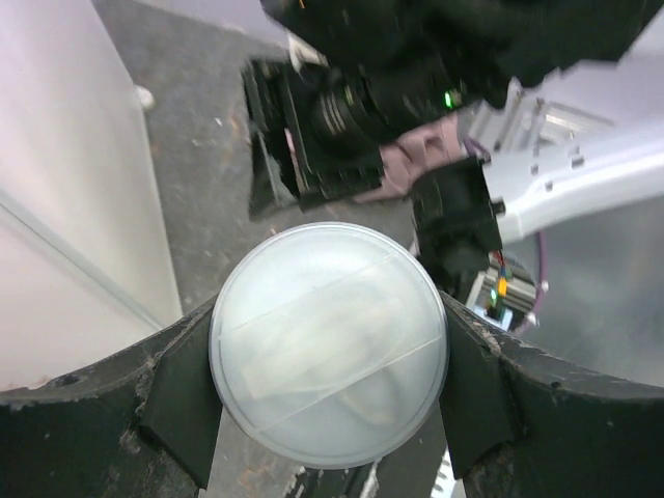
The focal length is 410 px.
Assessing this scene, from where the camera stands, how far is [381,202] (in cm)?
50.3

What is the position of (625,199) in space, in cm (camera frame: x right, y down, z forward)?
(22.3, -3.8, 31.1)

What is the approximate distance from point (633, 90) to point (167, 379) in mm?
747

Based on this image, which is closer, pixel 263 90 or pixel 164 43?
pixel 263 90

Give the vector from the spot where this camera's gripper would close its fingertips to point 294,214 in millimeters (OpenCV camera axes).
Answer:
(-52, -61, 346)

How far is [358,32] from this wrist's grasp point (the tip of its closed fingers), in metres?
0.121

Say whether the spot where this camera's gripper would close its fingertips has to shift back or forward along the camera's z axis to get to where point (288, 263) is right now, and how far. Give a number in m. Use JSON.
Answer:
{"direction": "back", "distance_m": 0.034}

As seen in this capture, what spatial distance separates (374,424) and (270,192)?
0.222m

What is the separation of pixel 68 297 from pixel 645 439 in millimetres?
291

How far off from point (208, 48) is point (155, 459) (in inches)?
27.80

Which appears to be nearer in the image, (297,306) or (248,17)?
(297,306)

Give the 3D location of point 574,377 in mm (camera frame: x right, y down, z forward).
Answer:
(40, 22, 69)

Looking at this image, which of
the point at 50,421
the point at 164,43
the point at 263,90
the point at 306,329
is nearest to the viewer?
the point at 50,421

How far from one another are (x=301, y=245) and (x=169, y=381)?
0.161 ft

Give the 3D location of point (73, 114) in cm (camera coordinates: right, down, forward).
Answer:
(-19.9, -10.0, 30.1)

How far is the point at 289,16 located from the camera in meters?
0.173

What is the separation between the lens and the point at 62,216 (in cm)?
22.9

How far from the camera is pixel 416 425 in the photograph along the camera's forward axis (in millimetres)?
109

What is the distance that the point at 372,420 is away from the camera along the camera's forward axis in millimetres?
107

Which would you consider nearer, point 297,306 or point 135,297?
point 297,306

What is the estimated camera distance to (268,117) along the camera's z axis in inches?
10.59

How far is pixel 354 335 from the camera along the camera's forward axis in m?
0.111

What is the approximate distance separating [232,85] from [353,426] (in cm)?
60.8

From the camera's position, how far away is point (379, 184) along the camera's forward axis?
0.316 m

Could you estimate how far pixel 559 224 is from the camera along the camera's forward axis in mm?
487

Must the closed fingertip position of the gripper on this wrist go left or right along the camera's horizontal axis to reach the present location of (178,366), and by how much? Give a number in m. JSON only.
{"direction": "left", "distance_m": 0.036}

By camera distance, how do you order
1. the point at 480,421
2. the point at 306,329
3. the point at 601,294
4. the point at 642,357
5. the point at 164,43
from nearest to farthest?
the point at 480,421
the point at 306,329
the point at 642,357
the point at 601,294
the point at 164,43
